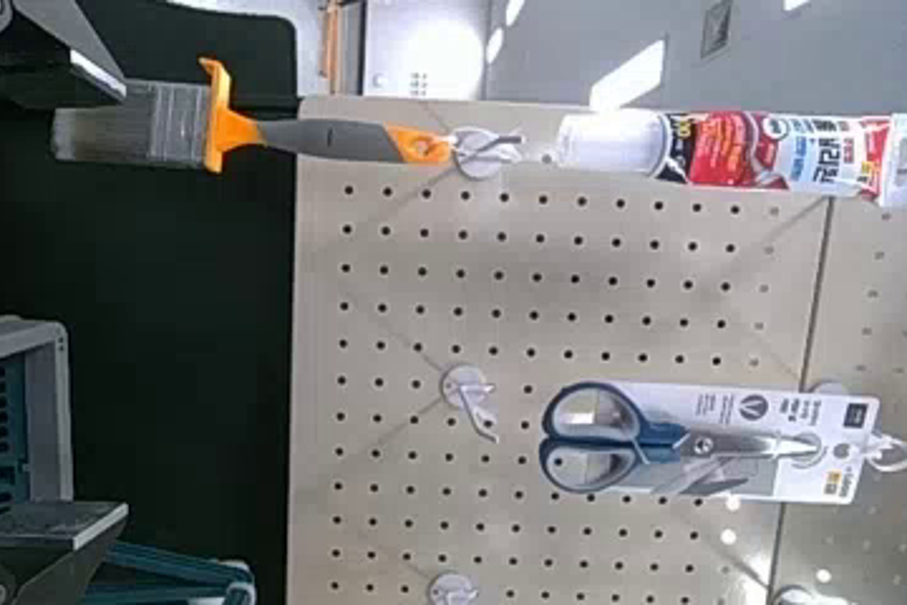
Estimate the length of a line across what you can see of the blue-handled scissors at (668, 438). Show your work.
Real size ≈ 16.1 cm
Edges: (545, 438), (799, 438)
Apparent size = 799 - 545 = 254 px
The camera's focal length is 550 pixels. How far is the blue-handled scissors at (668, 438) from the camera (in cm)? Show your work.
Distance from the camera = focal length · real size / apparent size = 550 · 16.1 / 254 = 34.9 cm
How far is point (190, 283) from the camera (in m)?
0.430
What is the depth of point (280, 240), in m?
0.433
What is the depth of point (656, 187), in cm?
40.3
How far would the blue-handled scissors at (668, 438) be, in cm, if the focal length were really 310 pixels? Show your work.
Distance from the camera = focal length · real size / apparent size = 310 · 16.1 / 254 = 19.6 cm
